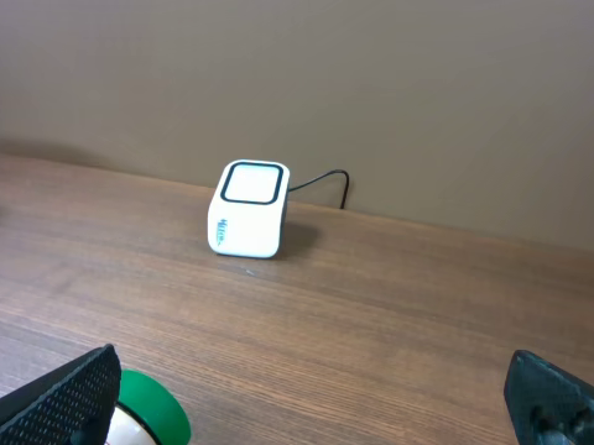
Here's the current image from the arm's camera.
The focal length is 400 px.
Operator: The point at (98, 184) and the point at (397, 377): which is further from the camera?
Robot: the point at (98, 184)
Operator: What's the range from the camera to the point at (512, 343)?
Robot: about 378 millimeters
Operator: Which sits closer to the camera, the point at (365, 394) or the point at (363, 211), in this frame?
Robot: the point at (365, 394)
